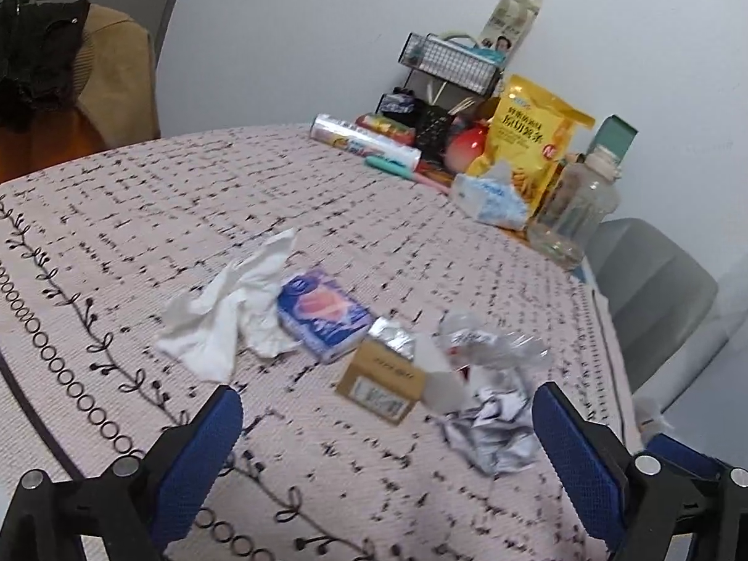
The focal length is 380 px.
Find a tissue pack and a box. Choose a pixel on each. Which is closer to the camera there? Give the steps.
Tissue pack: pixel (318, 312), depth ≈ 25.5 cm
Box: pixel (383, 382), depth ≈ 21.6 cm
Compare the depths: 21.6 < 25.5
Closer to the camera: box
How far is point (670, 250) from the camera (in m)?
0.802
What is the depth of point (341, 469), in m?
0.189
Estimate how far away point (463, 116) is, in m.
0.885
